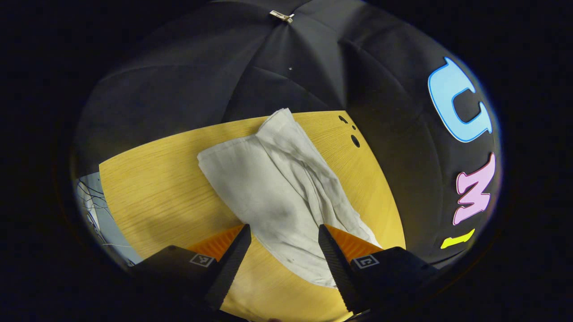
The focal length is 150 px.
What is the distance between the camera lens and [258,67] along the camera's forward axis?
15.80 inches

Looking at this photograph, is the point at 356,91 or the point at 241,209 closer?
the point at 241,209

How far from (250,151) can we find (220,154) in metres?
0.04

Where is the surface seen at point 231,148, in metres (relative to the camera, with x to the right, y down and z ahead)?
(-0.068, -0.026, 0.165)

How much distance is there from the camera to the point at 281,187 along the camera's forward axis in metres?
0.19

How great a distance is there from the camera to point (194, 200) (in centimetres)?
12.0

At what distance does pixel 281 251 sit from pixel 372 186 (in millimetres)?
389

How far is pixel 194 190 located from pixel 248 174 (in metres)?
0.07

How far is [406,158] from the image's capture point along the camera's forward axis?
413 mm

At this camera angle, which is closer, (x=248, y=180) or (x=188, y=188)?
(x=188, y=188)

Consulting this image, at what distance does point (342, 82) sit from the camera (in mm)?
463

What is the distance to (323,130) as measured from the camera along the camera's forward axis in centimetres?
34.6

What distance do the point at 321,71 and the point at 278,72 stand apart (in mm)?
168

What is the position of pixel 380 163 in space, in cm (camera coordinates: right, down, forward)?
(41.5, -1.8, 54.1)

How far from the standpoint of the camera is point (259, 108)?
555 millimetres

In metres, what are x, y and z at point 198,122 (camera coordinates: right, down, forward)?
(-0.340, -0.194, 0.454)

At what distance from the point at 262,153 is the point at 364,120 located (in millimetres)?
523

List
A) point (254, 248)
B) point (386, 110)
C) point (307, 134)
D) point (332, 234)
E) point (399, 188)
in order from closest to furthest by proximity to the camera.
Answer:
1. point (332, 234)
2. point (254, 248)
3. point (307, 134)
4. point (386, 110)
5. point (399, 188)

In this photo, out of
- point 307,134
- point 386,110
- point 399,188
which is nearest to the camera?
point 307,134

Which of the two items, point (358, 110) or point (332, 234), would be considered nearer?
point (332, 234)

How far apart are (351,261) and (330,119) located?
427 millimetres

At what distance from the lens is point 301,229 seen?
0.18 meters

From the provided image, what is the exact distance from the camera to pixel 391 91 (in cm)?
32.6
